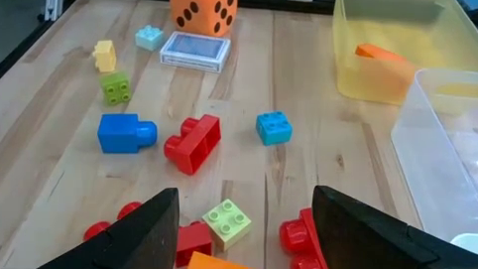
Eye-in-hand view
(1) If the picture loses rows of pixels from its bottom, does the red block at pixel x=189, y=146 outlast the light green block at pixel x=227, y=220?
a) yes b) no
Solution: a
(2) Measuring distance in pixels from the image's bottom edge, which of the light green block at pixel x=227, y=220 or the red block at pixel x=189, y=146 is farther?
a) the red block b) the light green block
Solution: a
